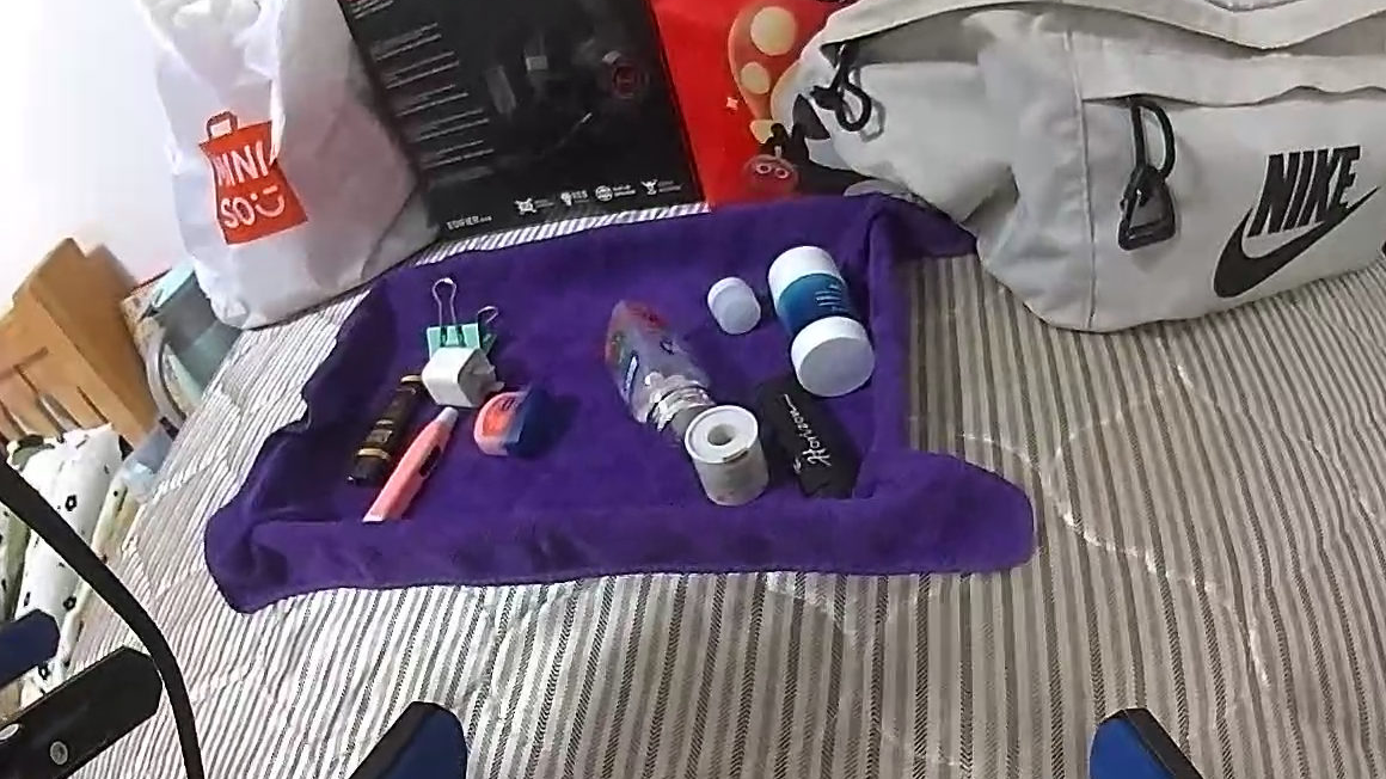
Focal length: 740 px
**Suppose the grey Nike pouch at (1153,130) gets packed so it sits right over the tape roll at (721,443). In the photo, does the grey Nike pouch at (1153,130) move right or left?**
left

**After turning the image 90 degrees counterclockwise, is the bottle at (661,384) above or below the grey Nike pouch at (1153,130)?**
below

